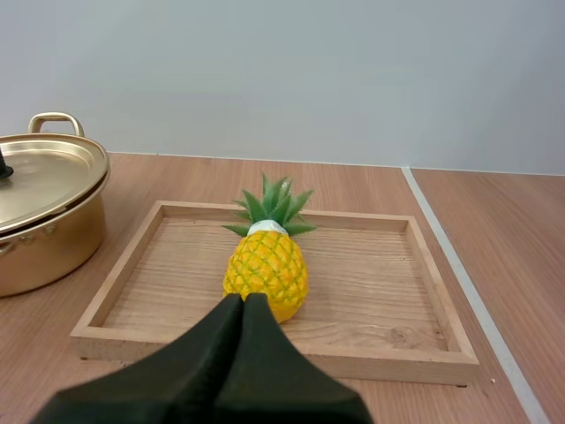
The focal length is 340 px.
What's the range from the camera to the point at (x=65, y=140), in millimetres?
approximately 335 mm

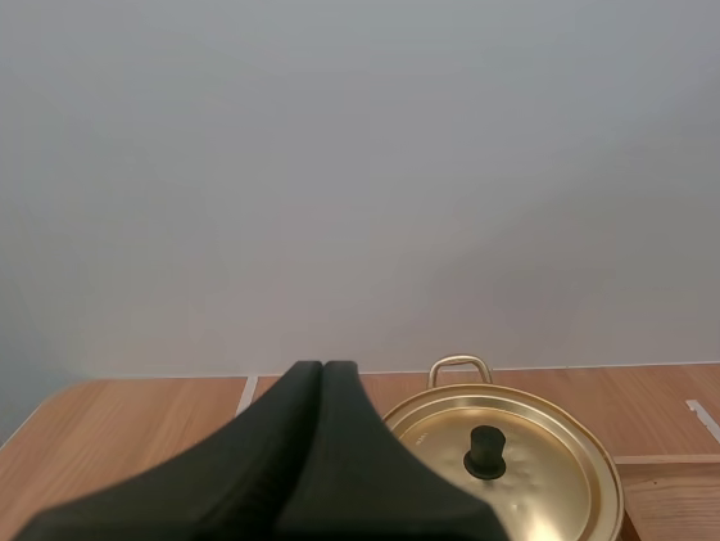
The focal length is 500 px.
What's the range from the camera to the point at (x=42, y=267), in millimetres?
approximately 509 mm

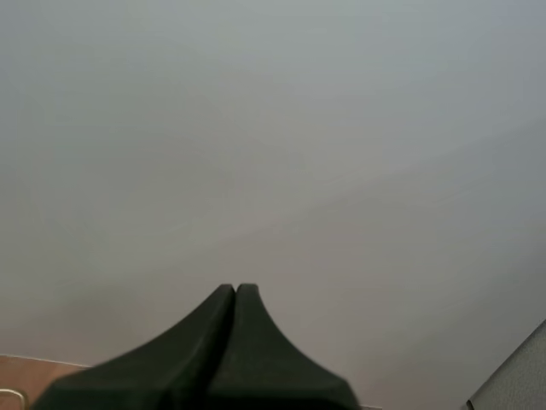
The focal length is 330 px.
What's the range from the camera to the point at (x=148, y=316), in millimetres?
approximately 459 mm

